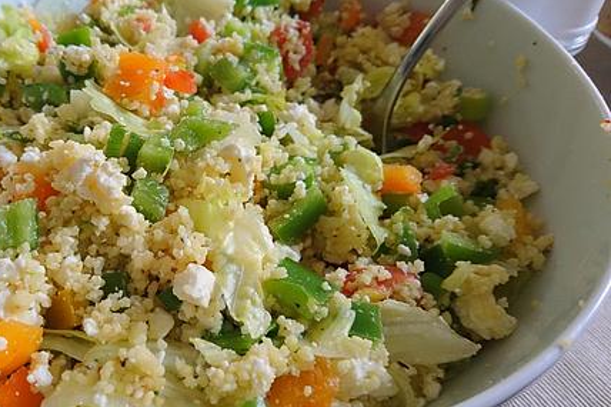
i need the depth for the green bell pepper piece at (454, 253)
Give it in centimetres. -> 40 cm.
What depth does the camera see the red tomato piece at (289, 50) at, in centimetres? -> 48 cm.
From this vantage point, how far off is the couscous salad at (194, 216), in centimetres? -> 38 cm.
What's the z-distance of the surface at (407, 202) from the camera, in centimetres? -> 43 cm.
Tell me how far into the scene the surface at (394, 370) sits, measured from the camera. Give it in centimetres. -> 38 cm.
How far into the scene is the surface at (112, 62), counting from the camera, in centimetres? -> 44 cm.
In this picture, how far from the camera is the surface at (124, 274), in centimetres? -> 38 cm.
